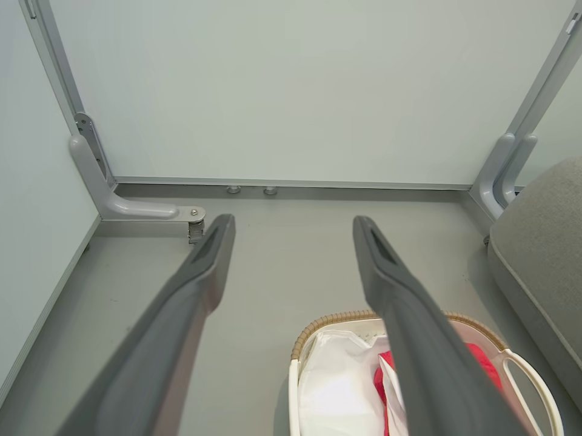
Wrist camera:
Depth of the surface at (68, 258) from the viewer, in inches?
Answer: ~19.3 inches
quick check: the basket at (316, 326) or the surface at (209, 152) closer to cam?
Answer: the basket at (316, 326)
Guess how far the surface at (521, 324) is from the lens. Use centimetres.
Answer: ~58.4 centimetres
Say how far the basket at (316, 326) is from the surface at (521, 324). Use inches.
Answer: ~18.4 inches
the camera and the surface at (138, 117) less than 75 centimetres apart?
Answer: yes
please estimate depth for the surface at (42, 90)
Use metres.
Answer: ~0.404 metres
